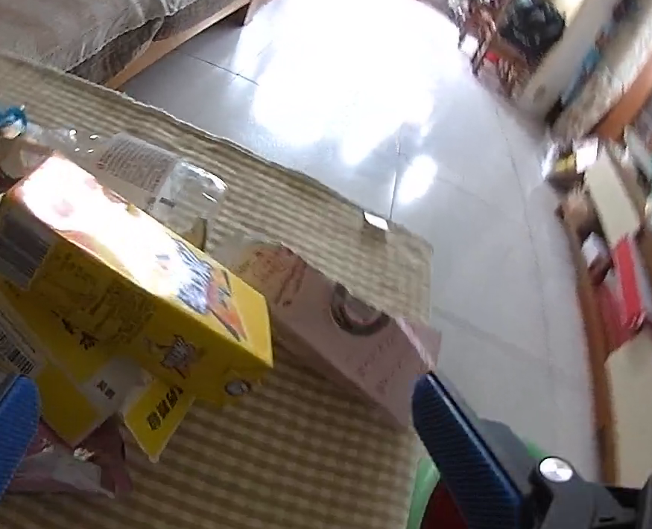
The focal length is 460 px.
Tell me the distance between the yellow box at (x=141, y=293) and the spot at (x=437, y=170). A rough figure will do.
I get 152 cm.
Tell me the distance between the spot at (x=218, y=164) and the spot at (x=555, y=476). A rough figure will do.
I get 36 cm.
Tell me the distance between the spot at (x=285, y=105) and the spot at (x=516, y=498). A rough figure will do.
I get 145 cm.
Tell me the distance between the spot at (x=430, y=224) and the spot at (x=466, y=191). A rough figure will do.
I get 34 cm.
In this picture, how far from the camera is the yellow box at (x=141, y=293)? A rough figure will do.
16 cm or so.
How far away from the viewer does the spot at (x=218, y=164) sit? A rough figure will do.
The camera is 38 cm from the spot at (x=218, y=164).
